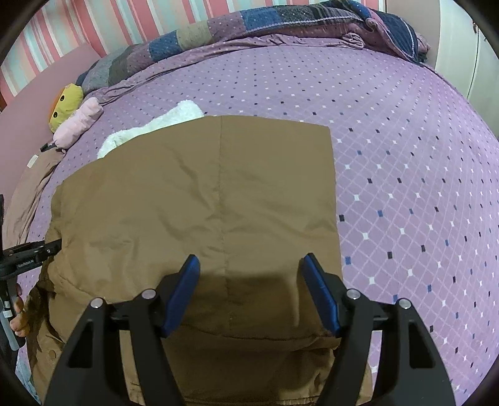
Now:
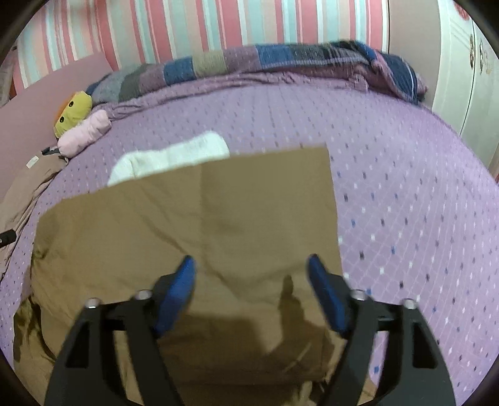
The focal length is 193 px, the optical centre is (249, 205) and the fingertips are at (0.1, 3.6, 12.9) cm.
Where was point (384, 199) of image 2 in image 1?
[374, 155]
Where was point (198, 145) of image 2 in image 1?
[174, 114]
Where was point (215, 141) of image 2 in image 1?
[189, 108]
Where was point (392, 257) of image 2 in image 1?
[379, 221]
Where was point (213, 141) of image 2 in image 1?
[187, 109]
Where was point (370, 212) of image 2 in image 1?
[355, 169]
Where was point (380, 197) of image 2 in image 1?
[369, 153]
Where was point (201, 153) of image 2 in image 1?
[173, 121]
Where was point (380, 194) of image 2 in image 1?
[370, 150]
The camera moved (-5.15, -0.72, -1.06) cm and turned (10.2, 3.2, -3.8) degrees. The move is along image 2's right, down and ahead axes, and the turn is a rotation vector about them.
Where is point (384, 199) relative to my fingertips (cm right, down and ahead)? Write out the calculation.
In image 1: (374, 155)
Lens distortion: too large to triangulate
Depth ≈ 26.1 cm
Right of the camera ≈ 22.2 cm
Down from the camera ≈ -1.1 cm
From the fingertips = (right, down, depth) - fingertips = (22.2, -1.1, 26.1) - (0.1, 3.6, 12.9) = (22.1, -4.7, 13.2) cm
Would the fingertips close on that exact spot? no
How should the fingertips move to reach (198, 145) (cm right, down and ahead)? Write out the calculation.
In image 1: (174, 114)
Lens distortion: too large to triangulate
Depth ≈ 31.3 cm
Right of the camera ≈ -8.8 cm
Down from the camera ≈ -10.4 cm
From the fingertips = (right, down, depth) - fingertips = (-8.8, -10.4, 31.3) - (0.1, 3.6, 12.9) = (-8.9, -14.0, 18.4) cm
Would the fingertips close on that exact spot? no
